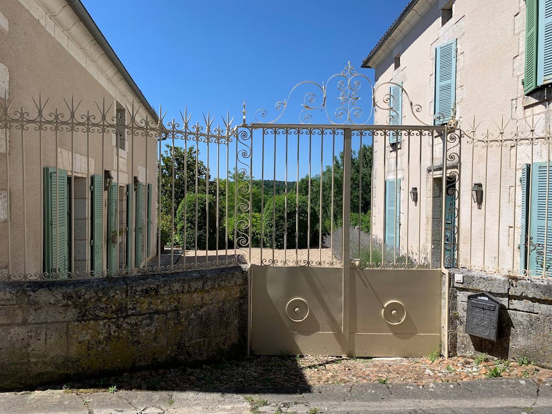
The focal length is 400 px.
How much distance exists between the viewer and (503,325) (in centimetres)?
375

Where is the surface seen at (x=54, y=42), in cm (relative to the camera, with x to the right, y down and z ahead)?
(-254, -189, 457)

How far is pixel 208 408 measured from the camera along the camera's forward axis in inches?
117

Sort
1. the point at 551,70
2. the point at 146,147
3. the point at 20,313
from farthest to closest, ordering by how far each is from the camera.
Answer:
1. the point at 551,70
2. the point at 146,147
3. the point at 20,313

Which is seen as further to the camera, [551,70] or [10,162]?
[551,70]

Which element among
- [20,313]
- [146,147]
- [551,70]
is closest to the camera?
[20,313]

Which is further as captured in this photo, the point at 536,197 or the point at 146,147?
the point at 536,197

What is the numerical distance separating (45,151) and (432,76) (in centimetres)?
654

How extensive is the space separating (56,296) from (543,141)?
5.36m

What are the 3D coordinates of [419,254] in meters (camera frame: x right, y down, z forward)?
(1.43, 0.48, 3.98)

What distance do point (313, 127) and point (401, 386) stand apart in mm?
2495

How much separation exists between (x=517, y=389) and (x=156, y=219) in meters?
9.61

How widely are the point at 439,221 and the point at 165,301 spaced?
17.5 ft

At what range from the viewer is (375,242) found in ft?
26.9

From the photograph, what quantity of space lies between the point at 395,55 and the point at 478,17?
3.27m

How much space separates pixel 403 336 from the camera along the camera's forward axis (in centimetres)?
414

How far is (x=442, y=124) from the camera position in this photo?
7.35 m

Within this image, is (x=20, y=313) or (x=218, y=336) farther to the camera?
(x=218, y=336)

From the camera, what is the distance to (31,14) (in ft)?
13.2

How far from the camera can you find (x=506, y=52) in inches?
219

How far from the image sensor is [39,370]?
325cm

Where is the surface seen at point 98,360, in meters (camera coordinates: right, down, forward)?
(-1.51, 1.31, 3.39)

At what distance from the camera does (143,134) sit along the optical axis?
366 cm
